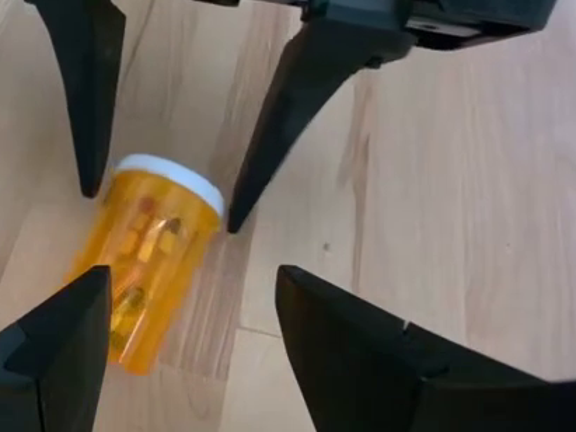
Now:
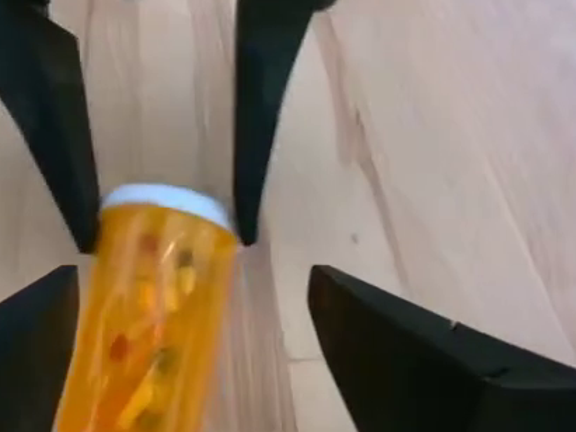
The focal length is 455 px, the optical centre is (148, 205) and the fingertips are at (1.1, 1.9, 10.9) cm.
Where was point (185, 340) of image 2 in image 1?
[158, 287]
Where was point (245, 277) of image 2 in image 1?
[224, 255]
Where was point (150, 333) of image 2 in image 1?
[131, 274]
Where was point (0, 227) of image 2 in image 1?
[30, 154]
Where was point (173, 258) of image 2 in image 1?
[163, 222]
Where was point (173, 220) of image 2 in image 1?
[174, 193]
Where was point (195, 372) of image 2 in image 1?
[160, 314]
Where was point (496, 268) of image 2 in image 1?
[433, 306]
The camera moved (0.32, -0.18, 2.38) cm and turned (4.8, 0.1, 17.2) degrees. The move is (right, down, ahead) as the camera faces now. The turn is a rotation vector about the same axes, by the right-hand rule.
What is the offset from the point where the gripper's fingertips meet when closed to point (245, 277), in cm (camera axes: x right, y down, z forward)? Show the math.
In image 1: (224, 255)
Lens distortion: small
With the camera's turn undone = (224, 255) rotated by (-4.8, -0.1, -17.2) degrees = (241, 268)
Disparity in y = 268 - 277 = -9 px, too small to triangulate
Depth: about 16.2 cm
Right of the camera = (x - centre x) * depth / focal length = (245 - 148) * 16.2 / 455 = 3.5 cm
Down from the camera = (y - centre y) * depth / focal length = (277 - 205) * 16.2 / 455 = 2.6 cm
From the fingertips = (right, down, depth) - fingertips = (3.5, 2.6, 16.2) - (1.1, 1.9, 10.9) = (2.4, 0.7, 5.3) cm
Between the fingers? no
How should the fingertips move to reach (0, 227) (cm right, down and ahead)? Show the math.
In image 1: (30, 154)
Lens distortion: small
With the camera's turn undone = (30, 154) rotated by (-4.8, -0.1, -17.2) degrees = (25, 229)
Disparity in x = 25 - 0 = 25 px
Pixels from centre = 25 - 148 = -123 px
Depth = (focal length * move right - pixels from centre * move ahead) / disparity = (455 * 0.32 - (-123) * 2.38) / 25 = (145.6 - (-292.74)) / 25 = 438.34 / 25 = 17.5 cm
Right of the camera = (x - centre x) * depth / focal length = (0 - 148) * 17.5 / 455 = -5.7 cm
Down from the camera = (y - centre y) * depth / focal length = (227 - 205) * 17.5 / 455 = 0.8 cm
From the fingertips = (right, down, depth) - fingertips = (-5.7, 0.8, 17.5) - (1.1, 1.9, 10.9) = (-6.8, -1.1, 6.6) cm
Between the fingers? no
